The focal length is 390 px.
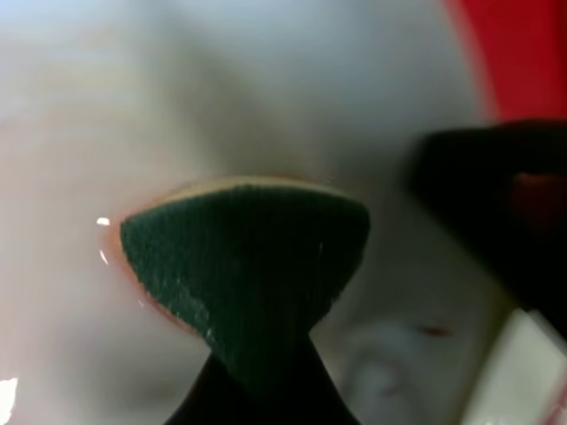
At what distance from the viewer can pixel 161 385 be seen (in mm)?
89

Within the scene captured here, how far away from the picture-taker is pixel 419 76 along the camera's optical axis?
4.01 inches

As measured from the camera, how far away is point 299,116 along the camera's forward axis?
9.0 cm

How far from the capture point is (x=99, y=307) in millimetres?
81

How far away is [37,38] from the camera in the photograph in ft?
0.22

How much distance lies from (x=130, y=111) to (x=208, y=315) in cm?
4.4

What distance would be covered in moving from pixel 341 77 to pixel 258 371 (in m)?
0.07

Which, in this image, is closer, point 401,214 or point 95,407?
point 95,407

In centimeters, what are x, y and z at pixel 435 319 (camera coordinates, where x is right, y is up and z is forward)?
(4.4, -3.1, 11.4)

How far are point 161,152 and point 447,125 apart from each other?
0.253ft

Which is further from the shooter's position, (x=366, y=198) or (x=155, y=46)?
(x=366, y=198)

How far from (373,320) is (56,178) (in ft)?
0.29

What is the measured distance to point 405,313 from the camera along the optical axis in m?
0.11

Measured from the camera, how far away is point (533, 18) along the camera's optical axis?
0.12m

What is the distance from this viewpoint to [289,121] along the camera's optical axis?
0.09m

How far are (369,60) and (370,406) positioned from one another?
9.3 centimetres

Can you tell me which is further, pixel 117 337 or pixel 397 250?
pixel 397 250

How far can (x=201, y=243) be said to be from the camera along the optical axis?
0.07 metres

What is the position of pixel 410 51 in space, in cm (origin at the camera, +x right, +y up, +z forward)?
(3.3, 4.1, 10.0)

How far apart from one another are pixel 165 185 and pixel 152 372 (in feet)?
0.14

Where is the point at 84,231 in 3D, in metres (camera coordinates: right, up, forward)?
(-0.042, -0.004, 0.079)
